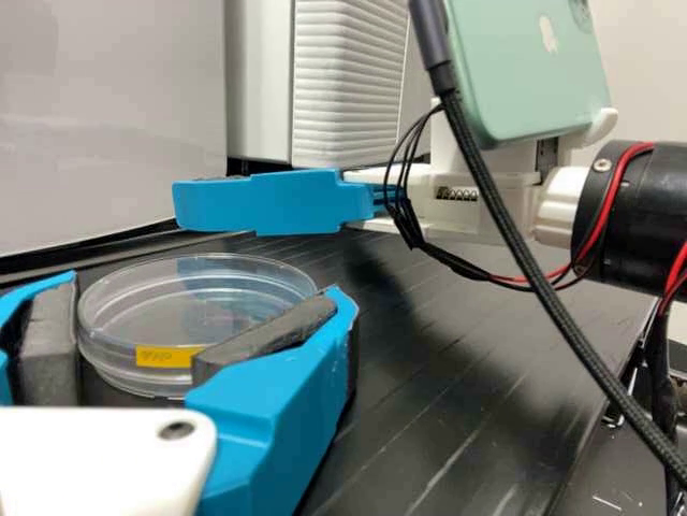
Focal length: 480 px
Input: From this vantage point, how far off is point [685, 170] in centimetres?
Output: 19.3
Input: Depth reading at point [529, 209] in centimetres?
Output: 23.5
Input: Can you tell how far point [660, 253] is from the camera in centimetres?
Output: 19.6
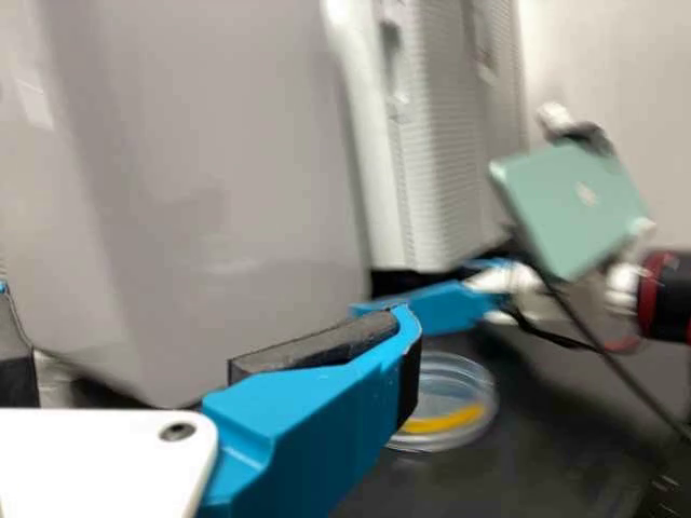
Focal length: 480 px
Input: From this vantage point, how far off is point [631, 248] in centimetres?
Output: 33.8
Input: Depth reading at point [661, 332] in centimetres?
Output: 31.6
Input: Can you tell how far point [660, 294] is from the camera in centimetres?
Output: 31.0
